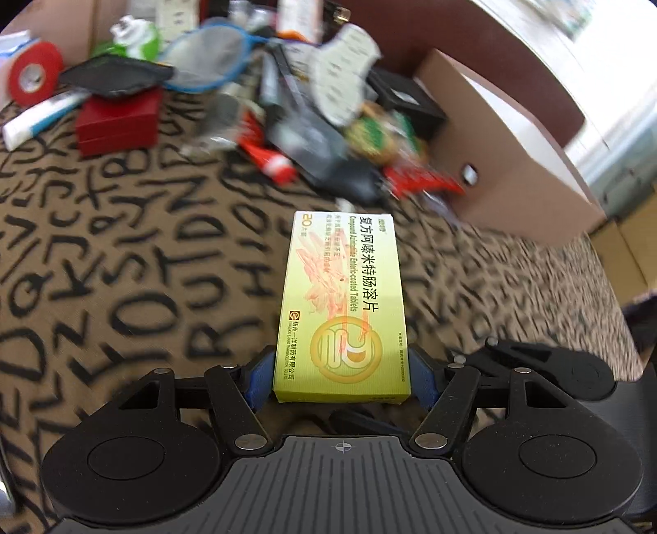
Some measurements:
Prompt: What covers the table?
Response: A brown cloth printed with black letters

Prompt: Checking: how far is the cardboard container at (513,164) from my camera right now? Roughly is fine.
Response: 26 centimetres

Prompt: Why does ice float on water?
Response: Ice is less dense than liquid water because its molecules are spaced further apart.

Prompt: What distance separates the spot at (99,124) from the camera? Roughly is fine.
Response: 15 centimetres

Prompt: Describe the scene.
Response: A black gripper reaches over a table covered in a letter-patterned cloth, with a box of tablets between its fingers. Behind it is a blurry pile of assorted items, including a red box, a roll of red tape and a blue-rimmed mesh strainer. A cardboard box lies on its side to the right.

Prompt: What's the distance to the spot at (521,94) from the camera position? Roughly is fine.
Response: 47 centimetres

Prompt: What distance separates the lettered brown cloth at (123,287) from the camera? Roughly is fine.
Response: 14 centimetres

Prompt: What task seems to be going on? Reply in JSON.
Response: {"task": "gripping a medicine box", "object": "yellow-green tablet box", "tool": "black two-fingered gripper"}

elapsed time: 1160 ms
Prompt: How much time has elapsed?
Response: 1160 ms

